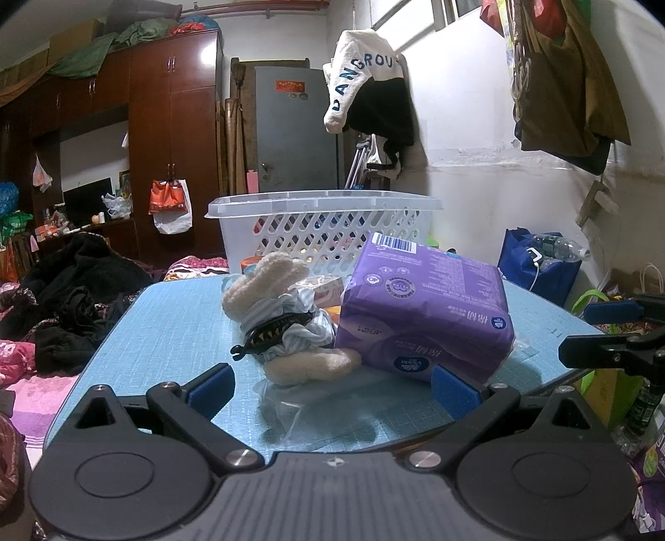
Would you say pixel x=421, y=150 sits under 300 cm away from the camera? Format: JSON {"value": true}
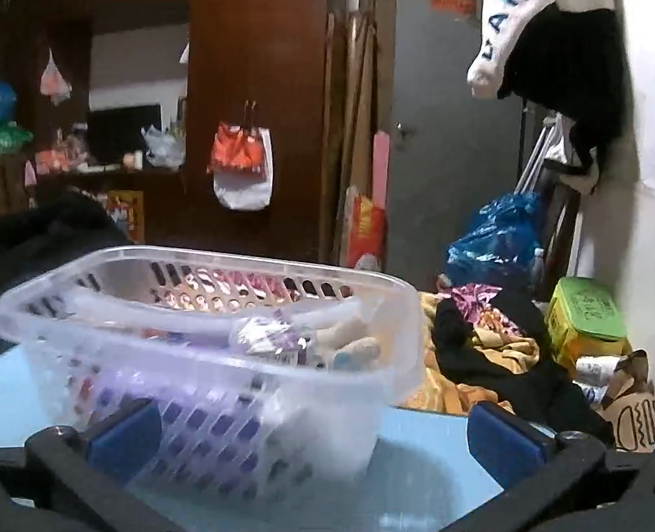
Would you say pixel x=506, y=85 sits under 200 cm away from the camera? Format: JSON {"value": true}
